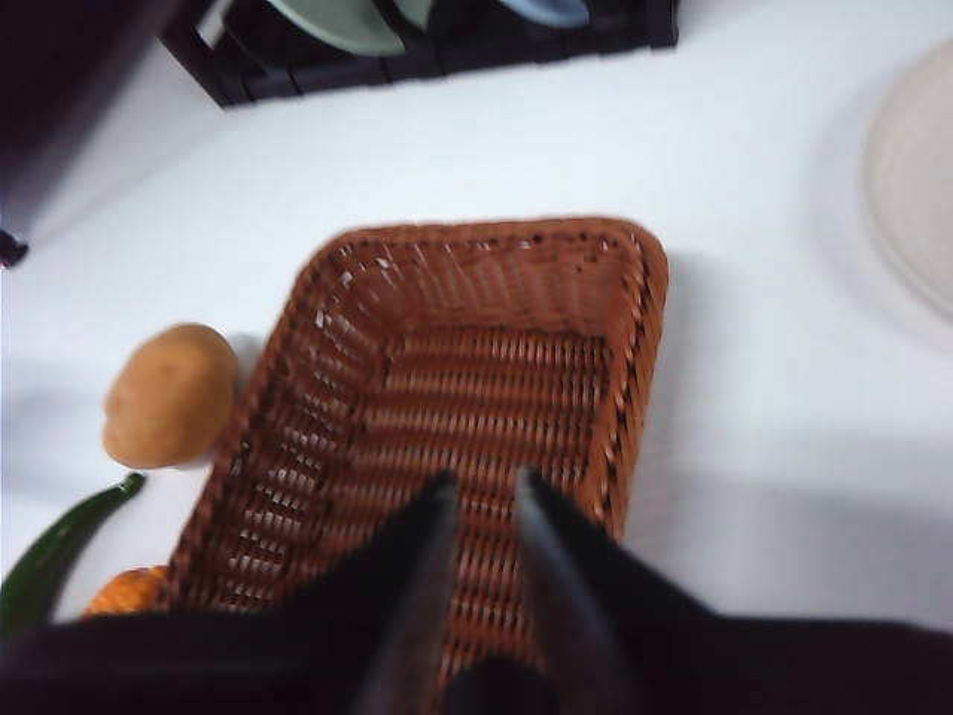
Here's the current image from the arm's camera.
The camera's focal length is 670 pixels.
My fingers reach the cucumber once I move 251 mm to the left, 178 mm down and 223 mm forward.
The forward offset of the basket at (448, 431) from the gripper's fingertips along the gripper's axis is 202 mm.
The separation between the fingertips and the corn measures 280 mm.
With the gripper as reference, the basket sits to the left.
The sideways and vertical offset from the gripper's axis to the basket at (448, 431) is 21 mm to the left and 89 mm down.
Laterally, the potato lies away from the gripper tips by 170 mm to the left.
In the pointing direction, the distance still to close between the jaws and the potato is 220 mm.
